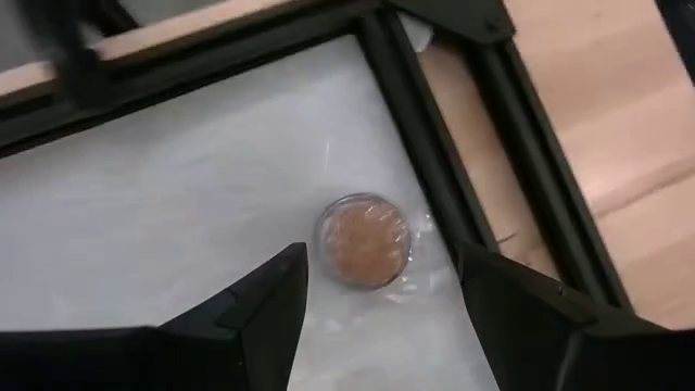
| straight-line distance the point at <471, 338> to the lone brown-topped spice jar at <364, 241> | 0.105 m |
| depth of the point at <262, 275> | 0.081 m |
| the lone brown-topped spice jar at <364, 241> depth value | 0.148 m |
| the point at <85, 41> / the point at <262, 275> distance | 0.167 m |
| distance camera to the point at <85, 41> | 0.168 m |
